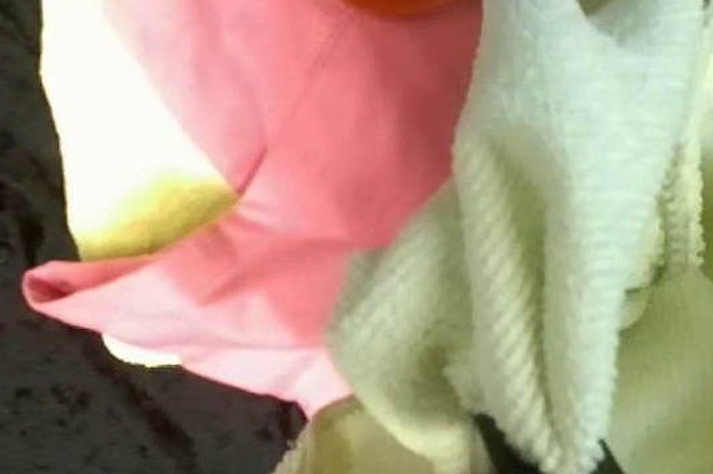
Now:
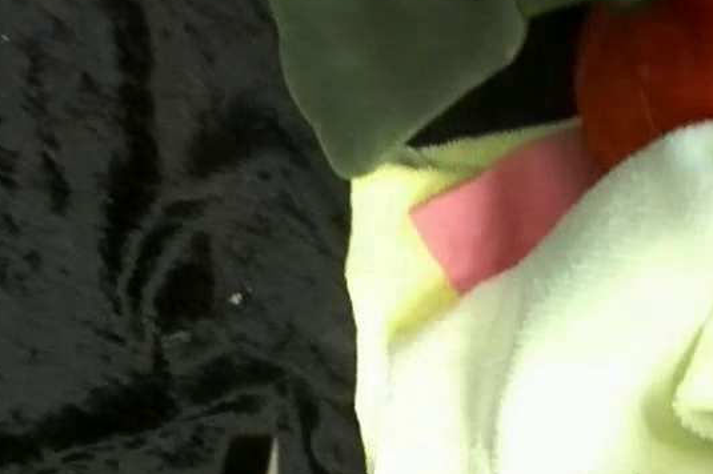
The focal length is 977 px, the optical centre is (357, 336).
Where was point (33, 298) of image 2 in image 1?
out of view
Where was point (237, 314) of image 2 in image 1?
out of view
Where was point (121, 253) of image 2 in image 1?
out of view
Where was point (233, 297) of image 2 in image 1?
out of view
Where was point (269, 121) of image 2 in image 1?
out of view
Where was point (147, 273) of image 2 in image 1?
out of view
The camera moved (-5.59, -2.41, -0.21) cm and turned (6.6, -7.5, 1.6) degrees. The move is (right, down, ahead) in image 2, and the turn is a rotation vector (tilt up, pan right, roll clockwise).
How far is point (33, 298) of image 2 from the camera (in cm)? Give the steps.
Same point in image 1: out of view, so can't triangulate
Estimated depth ≈ 37.7 cm
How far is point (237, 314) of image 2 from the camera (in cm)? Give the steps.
Same point in image 1: out of view, so can't triangulate
Estimated depth ≈ 37.5 cm
